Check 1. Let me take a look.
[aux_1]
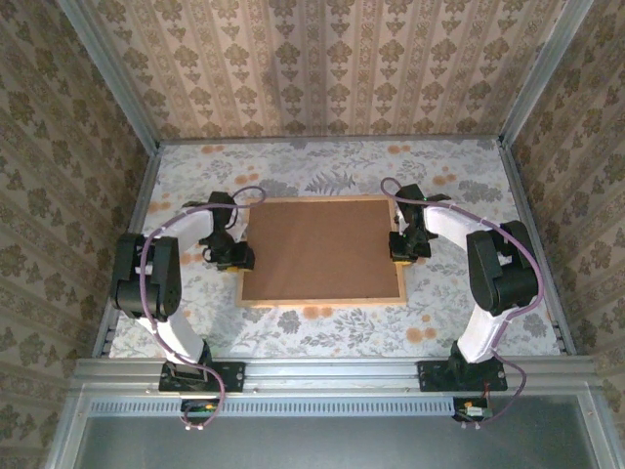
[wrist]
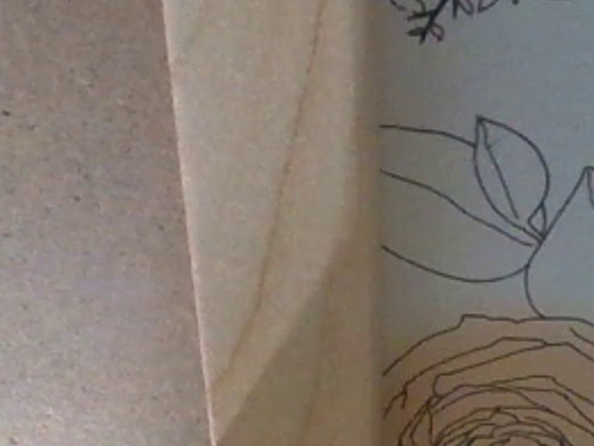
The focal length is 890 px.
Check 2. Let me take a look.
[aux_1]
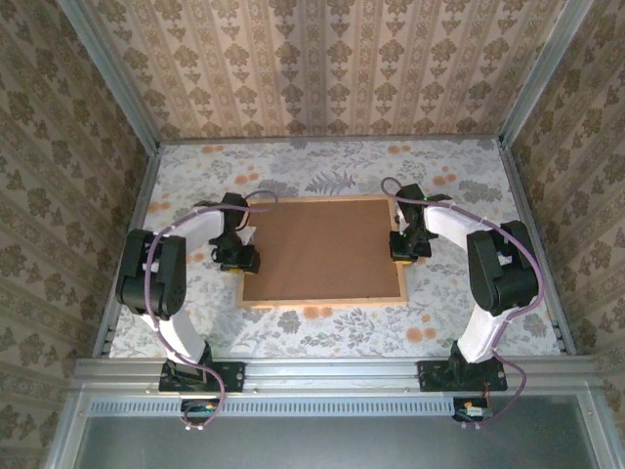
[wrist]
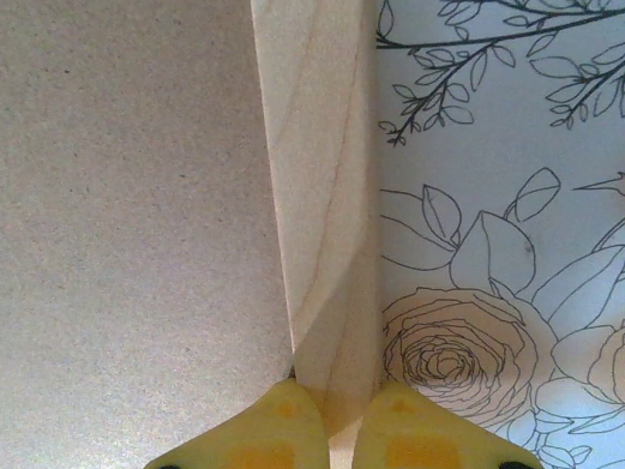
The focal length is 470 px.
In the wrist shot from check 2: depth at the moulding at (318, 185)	0.08m.
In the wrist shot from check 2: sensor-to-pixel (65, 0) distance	0.08m.
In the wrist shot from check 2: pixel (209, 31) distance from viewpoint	0.08m.
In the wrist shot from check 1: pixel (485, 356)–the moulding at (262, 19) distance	0.04m.
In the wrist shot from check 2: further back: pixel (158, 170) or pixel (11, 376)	Pixel (11, 376).
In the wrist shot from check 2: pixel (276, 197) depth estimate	0.08m.
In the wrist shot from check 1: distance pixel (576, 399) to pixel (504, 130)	0.03m.
